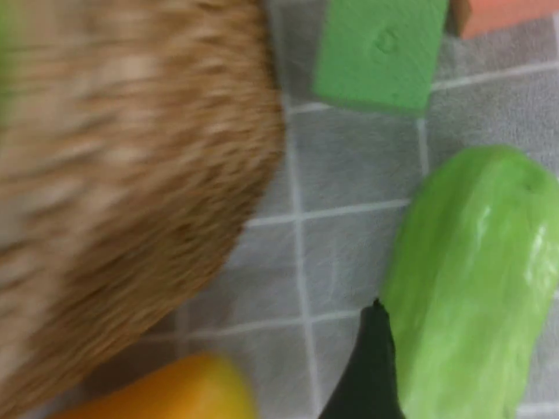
How far into the scene is the point at (155,168), counting from the camera?
[A] 5.1 centimetres [B] 10.7 centimetres
=> [B]
What's the length of the vector from the point at (186,117) to the point at (353,274)?
[A] 5.4 centimetres [B] 1.2 centimetres [C] 11.3 centimetres [D] 2.6 centimetres
=> [C]
In this picture, how far from the camera is the point at (448,35)?
[A] 62.1 centimetres [B] 35.0 centimetres [C] 19.7 centimetres [D] 11.1 centimetres
=> [C]
camera to the point at (20,98) distance pls
[A] 9.0 centimetres [B] 4.6 centimetres
=> [A]
